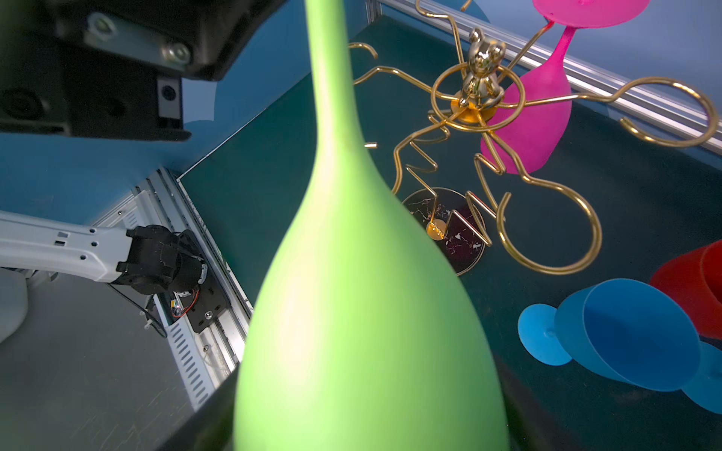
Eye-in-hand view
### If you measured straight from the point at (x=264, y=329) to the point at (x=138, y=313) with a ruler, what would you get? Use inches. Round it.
The straight-line distance between the point at (x=264, y=329) and the point at (x=138, y=313) is 24 in.

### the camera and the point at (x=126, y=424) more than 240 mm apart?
Yep

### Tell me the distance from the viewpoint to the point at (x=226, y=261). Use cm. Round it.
The point at (x=226, y=261) sits 51 cm from the camera.

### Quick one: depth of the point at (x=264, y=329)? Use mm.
The camera sees the point at (x=264, y=329) at a depth of 61 mm.

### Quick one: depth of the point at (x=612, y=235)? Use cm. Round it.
The depth of the point at (x=612, y=235) is 41 cm.

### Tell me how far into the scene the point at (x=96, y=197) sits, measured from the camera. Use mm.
Relative to the camera, the point at (x=96, y=197) sits at a depth of 602 mm.

